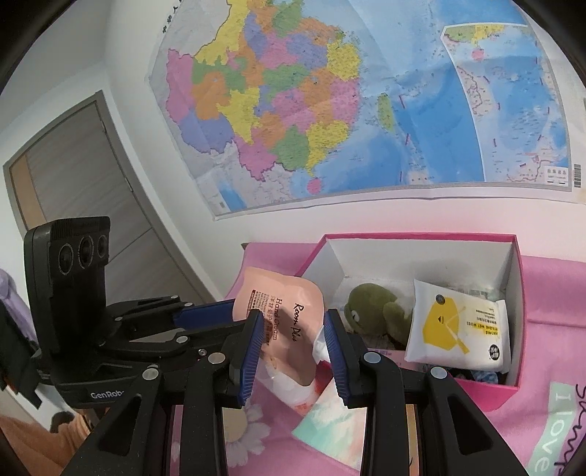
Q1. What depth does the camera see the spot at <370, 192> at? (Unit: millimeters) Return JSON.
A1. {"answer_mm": 312}

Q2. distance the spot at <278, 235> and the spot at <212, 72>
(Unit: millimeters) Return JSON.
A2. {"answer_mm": 420}

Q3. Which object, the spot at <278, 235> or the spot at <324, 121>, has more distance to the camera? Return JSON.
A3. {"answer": "spot at <278, 235>"}

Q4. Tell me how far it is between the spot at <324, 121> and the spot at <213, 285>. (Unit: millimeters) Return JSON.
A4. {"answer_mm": 1368}

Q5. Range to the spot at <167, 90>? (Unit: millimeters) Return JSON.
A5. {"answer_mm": 463}

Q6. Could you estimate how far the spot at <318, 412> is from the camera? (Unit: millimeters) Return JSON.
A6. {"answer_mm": 173}

